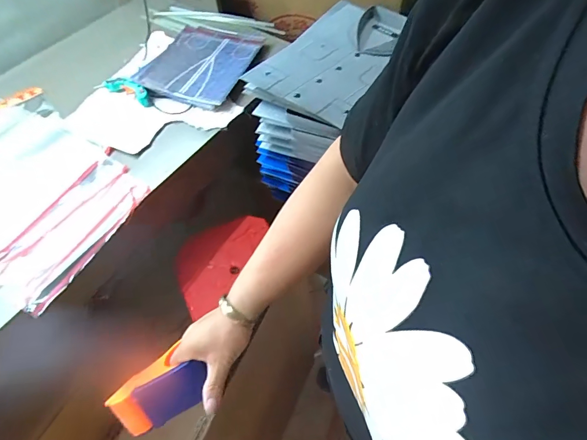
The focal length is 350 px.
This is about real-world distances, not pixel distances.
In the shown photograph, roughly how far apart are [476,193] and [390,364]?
0.098 meters

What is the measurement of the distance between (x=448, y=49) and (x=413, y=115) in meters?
0.038

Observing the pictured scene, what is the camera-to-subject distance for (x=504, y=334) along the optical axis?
0.475ft

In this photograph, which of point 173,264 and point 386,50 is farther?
point 173,264

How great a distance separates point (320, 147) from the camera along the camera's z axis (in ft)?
2.396

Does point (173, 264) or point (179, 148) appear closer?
point (179, 148)

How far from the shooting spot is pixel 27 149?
0.847 meters

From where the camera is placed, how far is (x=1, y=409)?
2.541 ft

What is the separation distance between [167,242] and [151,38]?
0.552 metres

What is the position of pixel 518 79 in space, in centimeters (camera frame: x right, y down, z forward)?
(10.2, -6.4, 16.0)

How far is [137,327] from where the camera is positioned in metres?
0.954

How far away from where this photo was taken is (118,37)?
1036mm

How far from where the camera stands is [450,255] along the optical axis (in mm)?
171

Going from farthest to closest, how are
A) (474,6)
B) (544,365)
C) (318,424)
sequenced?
1. (318,424)
2. (474,6)
3. (544,365)

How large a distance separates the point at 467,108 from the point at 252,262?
29.6 cm

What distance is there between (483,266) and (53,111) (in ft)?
3.228

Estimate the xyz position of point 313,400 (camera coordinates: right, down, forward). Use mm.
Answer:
(82, 732, 1427)

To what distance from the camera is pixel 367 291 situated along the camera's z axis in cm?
20.8

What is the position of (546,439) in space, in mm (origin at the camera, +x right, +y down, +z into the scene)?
(90, 78, 125)

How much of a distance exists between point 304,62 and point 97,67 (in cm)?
70.3

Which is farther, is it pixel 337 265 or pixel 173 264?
pixel 173 264

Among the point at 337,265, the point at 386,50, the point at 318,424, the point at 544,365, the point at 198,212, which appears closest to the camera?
the point at 544,365

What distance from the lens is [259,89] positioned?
2.390 feet
